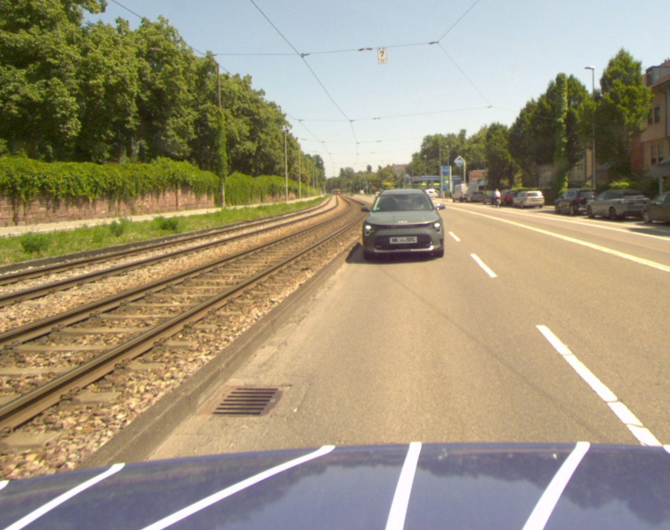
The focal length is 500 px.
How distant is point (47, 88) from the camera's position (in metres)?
26.5

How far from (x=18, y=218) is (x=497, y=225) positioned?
1957 cm

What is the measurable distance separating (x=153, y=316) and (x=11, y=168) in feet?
58.1

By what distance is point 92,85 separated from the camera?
88.2ft

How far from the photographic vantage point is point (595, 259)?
10299 millimetres

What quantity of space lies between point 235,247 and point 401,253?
7.07 metres

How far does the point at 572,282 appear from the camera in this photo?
8.02m

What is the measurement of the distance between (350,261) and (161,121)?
33884mm

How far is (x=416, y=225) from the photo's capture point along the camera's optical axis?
1090cm

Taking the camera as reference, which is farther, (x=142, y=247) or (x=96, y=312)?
(x=142, y=247)

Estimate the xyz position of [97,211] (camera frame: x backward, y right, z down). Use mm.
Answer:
(-27655, -11788, -2958)

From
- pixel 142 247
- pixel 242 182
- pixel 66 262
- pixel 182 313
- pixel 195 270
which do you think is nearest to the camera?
pixel 182 313

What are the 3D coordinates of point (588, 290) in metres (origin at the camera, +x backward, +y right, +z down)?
(-7.41, 4.05, 0.41)

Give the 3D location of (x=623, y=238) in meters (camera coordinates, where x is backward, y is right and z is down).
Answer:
(-14.82, 9.43, -0.81)

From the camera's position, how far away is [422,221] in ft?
36.4

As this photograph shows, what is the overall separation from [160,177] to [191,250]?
19615 mm

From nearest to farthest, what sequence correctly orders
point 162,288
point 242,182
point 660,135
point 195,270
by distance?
point 162,288 → point 195,270 → point 660,135 → point 242,182

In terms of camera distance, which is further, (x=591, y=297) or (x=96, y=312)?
(x=96, y=312)

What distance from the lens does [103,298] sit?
29.4 ft

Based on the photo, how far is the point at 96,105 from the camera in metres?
30.6

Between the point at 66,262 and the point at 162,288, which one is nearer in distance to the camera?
the point at 162,288

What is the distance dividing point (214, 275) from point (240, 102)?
55.7m

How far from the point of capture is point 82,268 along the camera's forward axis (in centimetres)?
1191
